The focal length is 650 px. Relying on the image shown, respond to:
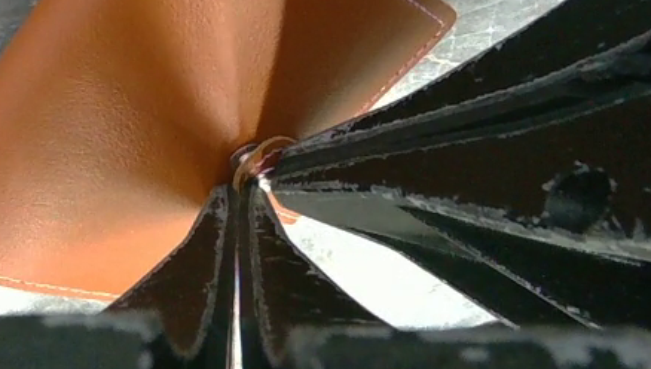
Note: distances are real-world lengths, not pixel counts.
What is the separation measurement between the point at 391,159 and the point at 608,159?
1.60 inches

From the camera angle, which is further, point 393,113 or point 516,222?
point 393,113

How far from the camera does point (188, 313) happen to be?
0.078m

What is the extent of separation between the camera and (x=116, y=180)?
133 mm

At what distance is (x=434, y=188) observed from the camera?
0.102 metres

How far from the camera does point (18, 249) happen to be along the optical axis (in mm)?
135

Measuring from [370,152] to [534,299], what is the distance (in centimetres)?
4.2

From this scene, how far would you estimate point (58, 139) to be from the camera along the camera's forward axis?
0.399ft

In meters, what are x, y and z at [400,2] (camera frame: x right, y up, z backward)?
(0.015, 0.038, -0.132)

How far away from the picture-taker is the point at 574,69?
8.9 centimetres

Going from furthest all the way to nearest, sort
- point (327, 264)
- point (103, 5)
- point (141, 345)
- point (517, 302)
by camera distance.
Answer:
point (327, 264), point (517, 302), point (103, 5), point (141, 345)

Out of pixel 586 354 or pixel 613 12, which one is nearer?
pixel 586 354

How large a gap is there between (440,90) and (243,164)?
0.164 ft

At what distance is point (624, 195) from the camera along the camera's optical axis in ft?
0.244

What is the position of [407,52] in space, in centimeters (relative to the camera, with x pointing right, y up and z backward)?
(1.8, 2.9, -14.3)

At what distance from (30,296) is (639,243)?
0.150 meters

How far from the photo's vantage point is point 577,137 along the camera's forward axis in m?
0.084

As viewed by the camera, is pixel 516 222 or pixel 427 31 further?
pixel 427 31

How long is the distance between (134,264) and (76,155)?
35 mm

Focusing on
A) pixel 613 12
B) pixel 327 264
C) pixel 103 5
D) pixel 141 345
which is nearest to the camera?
pixel 141 345

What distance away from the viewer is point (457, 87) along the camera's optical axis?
10.7cm

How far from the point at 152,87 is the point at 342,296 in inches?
2.38

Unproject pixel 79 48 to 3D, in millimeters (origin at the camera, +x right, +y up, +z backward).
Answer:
(-45, 25, -112)
